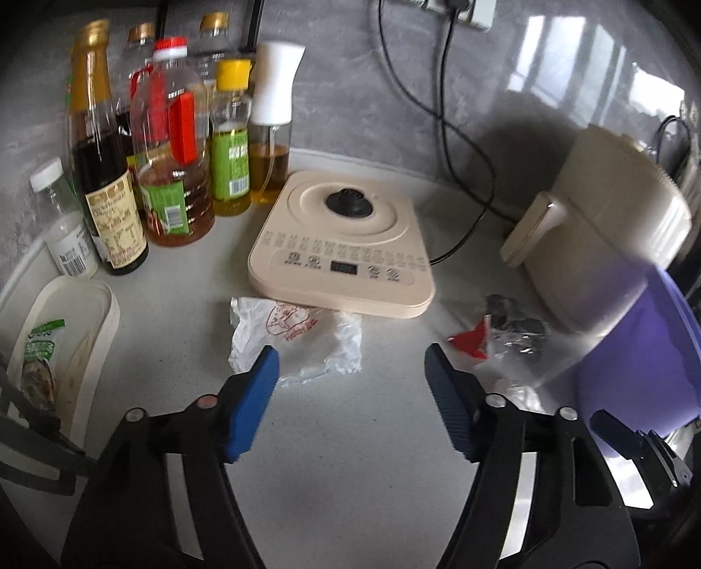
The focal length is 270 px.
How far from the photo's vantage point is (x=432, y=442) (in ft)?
0.549

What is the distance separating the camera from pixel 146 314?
18.8 cm

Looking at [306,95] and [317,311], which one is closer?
[317,311]

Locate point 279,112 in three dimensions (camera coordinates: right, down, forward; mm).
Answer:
(-80, -192, 256)

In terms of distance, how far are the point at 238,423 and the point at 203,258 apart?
0.223m

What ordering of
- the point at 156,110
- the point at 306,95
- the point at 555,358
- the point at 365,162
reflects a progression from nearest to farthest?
1. the point at 156,110
2. the point at 555,358
3. the point at 306,95
4. the point at 365,162

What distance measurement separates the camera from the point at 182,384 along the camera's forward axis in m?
0.160

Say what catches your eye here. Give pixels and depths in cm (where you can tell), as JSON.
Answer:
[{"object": "purple plastic bin", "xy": [644, 355]}, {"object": "white tray", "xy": [65, 350]}, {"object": "red-and-silver foil wrapper", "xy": [503, 332], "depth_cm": 21.1}]

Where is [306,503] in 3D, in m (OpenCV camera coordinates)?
(-0.027, 0.139, 0.125)

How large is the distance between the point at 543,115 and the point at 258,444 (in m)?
0.518

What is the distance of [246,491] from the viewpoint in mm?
121

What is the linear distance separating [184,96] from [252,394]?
8.93 inches

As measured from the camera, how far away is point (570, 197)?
0.818 feet

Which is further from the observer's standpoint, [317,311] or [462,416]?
[317,311]

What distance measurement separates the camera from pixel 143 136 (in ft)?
0.532

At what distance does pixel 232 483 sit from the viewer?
0.122m

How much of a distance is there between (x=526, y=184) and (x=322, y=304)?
392 millimetres

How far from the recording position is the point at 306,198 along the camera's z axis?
30.4 centimetres
